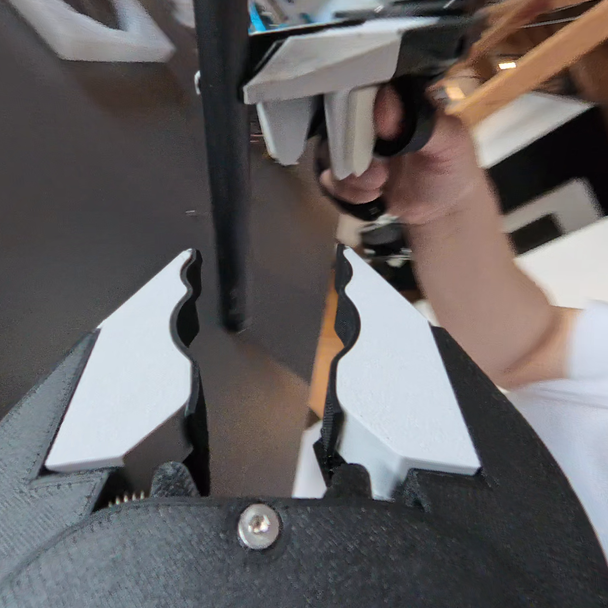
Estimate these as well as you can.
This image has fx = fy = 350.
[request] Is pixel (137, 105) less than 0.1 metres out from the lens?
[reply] No.
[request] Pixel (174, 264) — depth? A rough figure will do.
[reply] 11 centimetres.
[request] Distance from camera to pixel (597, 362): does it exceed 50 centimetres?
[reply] No.
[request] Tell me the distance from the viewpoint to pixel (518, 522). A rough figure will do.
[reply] 6 centimetres.
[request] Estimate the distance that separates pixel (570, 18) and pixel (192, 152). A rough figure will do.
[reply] 553 centimetres.
